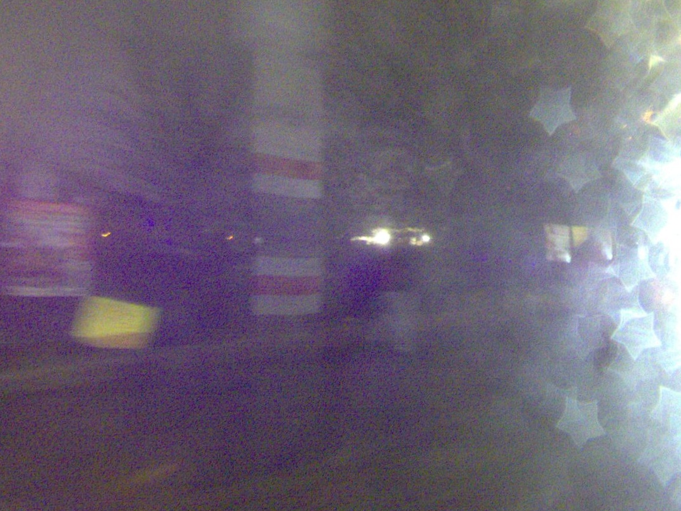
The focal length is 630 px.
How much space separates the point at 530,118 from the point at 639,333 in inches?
186

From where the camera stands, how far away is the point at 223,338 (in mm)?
9144

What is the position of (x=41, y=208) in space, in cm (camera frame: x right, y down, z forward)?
(-379, -58, 867)

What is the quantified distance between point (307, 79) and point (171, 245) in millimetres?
7317

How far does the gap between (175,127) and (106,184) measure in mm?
1659

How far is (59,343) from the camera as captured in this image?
31.1ft

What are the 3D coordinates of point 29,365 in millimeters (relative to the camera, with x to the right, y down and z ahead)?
(-2948, 1016, 6533)

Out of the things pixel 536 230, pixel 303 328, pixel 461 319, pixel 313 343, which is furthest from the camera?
pixel 536 230

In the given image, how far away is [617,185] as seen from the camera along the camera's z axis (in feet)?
56.4

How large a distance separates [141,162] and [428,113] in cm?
454

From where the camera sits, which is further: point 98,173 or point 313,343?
point 98,173

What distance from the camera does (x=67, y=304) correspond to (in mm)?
11030

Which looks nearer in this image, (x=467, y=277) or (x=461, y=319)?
(x=461, y=319)

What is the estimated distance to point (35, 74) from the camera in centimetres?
992

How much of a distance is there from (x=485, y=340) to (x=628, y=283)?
393 inches

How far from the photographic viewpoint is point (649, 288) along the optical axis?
1714cm

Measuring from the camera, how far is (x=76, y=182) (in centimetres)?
897

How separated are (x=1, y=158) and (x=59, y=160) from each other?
202 cm

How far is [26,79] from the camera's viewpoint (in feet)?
35.9

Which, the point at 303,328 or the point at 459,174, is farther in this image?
the point at 459,174

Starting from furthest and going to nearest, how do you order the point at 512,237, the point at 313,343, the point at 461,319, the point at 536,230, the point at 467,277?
the point at 536,230
the point at 512,237
the point at 467,277
the point at 461,319
the point at 313,343

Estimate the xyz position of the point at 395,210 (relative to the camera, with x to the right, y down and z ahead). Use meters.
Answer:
(1.15, -0.88, 12.79)

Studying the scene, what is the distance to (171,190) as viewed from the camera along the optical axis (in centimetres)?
1037
